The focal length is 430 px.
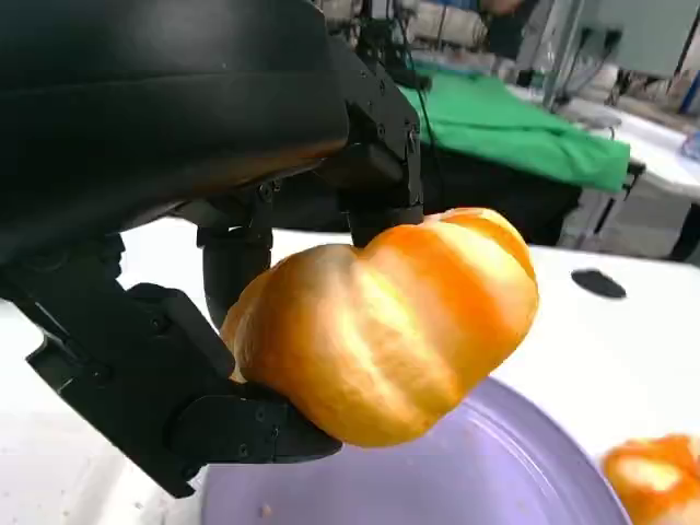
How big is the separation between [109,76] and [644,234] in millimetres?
2696

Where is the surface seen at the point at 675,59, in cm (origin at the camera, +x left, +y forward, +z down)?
(-62.4, 83.2, -40.2)

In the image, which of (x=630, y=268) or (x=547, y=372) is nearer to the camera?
(x=547, y=372)

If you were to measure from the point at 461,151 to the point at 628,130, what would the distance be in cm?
66.3

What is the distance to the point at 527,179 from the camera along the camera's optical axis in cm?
66.8

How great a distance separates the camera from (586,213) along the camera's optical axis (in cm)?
69.5

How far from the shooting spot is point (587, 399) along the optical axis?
0.312m

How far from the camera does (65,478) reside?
204mm

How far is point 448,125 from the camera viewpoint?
64.4 centimetres

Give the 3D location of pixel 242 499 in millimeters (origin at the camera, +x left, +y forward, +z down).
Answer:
(53, 199, 110)

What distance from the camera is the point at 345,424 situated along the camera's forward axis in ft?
0.329

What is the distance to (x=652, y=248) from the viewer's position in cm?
212.6

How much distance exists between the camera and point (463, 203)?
26.77 inches

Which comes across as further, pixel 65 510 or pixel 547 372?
pixel 547 372

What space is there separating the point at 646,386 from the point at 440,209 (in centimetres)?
40.4

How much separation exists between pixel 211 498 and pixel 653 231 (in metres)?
2.700

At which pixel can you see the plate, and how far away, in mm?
(492, 481), 233 mm

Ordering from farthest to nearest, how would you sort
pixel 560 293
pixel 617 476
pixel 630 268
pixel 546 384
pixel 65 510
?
pixel 630 268
pixel 560 293
pixel 546 384
pixel 617 476
pixel 65 510

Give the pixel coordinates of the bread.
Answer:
(388, 322)
